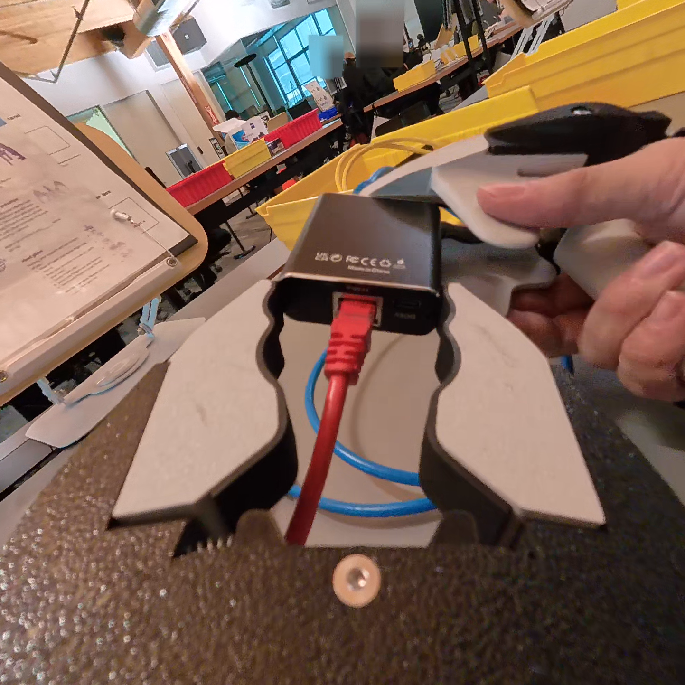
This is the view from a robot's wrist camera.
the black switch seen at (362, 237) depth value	13.4 centimetres.
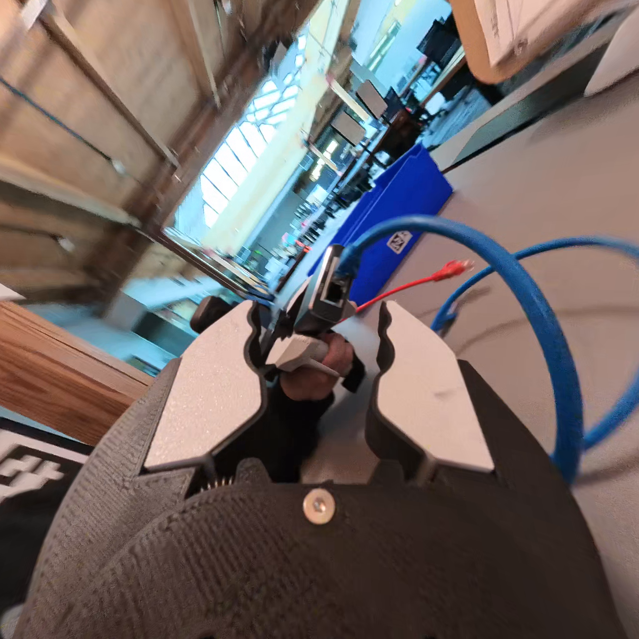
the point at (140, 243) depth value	494.3 centimetres.
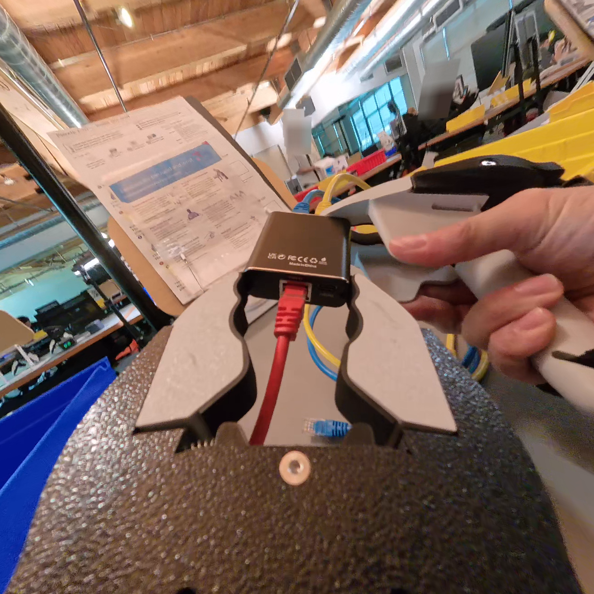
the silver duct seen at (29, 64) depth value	198.1 centimetres.
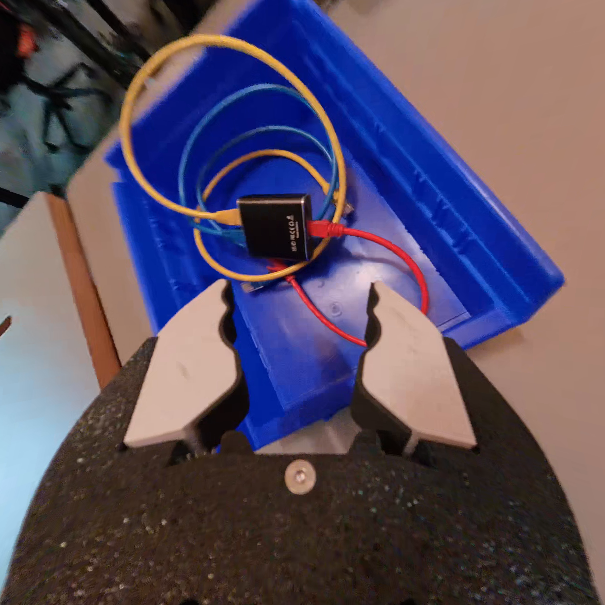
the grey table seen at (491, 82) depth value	21.9 centimetres.
